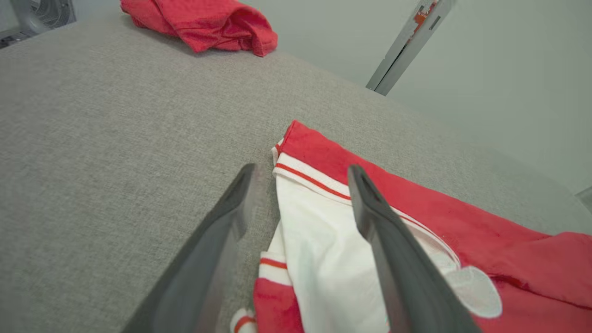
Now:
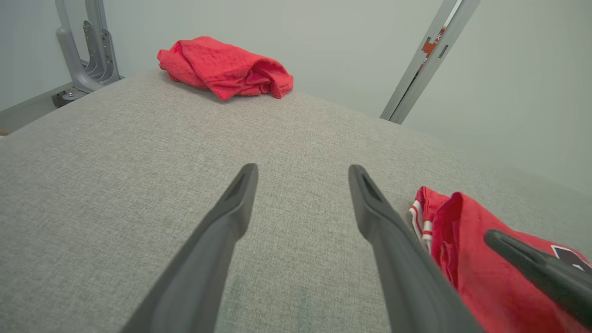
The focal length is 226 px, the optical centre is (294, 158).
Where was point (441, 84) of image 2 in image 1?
[428, 58]
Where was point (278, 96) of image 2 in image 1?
[260, 54]
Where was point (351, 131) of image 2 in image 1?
[337, 98]
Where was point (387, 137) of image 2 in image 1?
[373, 107]
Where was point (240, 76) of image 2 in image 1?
[216, 25]
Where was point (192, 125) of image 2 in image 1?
[159, 78]
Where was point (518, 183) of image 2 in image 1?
[491, 161]
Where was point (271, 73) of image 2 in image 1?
[252, 25]
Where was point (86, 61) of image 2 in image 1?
[36, 2]
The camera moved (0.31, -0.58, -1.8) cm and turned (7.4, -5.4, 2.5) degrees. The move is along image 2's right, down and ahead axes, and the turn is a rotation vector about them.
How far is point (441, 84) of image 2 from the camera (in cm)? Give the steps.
Same point in image 1: (428, 58)
Lens distortion: small
Corrected for the turn = (428, 58) rotated by (-7.4, 5.4, -2.5) degrees = (447, 80)
Shift in x = 447 - 441 = 6 px, too small to triangulate
Estimated depth ~ 64.2 cm
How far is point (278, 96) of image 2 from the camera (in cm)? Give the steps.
Same point in image 1: (260, 54)
Lens distortion: small
Corrected for the turn = (260, 54) rotated by (-7.4, 5.4, -2.5) degrees = (279, 89)
Shift in y = 89 - 96 = -7 px, too small to triangulate
Estimated depth ~ 36.8 cm
